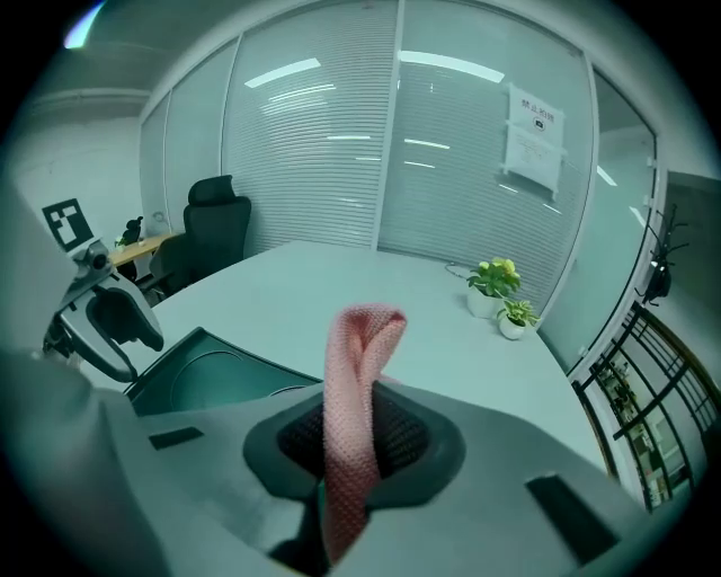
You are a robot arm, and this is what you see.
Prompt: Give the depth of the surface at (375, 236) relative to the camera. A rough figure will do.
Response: 78 cm

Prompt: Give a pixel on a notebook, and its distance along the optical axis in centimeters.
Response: This photo doesn't show any notebook.

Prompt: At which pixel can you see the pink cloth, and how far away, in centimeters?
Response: (362, 371), 9 cm

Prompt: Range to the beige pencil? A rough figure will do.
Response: I don't see a beige pencil.

